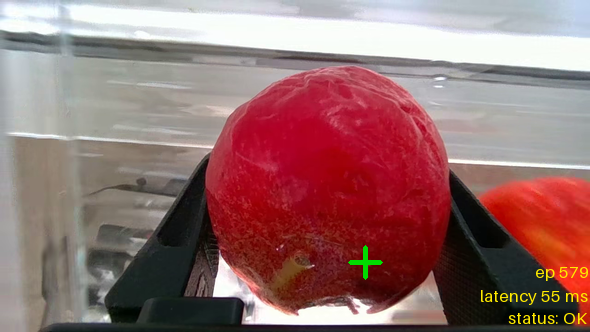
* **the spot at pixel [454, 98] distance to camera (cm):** 22
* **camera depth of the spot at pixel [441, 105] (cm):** 22
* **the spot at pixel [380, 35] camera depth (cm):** 20
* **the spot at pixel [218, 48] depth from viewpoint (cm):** 20
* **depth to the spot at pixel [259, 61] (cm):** 21
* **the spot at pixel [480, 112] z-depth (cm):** 22
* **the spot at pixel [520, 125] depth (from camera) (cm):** 22
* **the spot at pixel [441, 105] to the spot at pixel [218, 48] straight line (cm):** 17
